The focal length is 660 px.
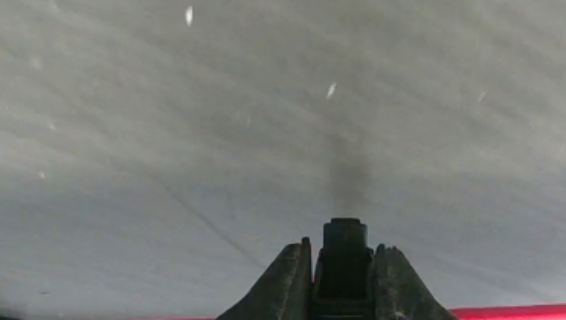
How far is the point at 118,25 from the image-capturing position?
0.130m

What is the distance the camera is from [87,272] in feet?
0.791

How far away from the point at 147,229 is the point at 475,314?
0.106m

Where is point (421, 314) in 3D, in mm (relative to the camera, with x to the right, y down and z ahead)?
(21, 23, 95)

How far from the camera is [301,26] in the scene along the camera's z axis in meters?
0.127

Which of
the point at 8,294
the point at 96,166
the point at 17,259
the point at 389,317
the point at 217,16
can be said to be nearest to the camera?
the point at 389,317

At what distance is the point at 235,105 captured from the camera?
15.0 centimetres

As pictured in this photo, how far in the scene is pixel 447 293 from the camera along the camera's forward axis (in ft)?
0.811

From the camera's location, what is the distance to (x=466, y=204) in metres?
0.185

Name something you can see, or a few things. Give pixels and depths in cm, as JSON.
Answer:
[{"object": "black clip", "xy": [347, 238], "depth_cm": 13.3}]

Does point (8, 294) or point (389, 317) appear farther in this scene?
point (8, 294)

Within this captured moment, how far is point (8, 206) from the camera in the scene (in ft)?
0.652

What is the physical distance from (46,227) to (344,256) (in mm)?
116

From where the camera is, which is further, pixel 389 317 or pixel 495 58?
pixel 495 58

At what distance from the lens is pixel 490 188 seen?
0.176 meters

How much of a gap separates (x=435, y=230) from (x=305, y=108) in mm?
74

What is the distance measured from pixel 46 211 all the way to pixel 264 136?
7.9 centimetres

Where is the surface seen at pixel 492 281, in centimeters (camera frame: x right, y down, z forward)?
(7.7, 4.5, 23.6)
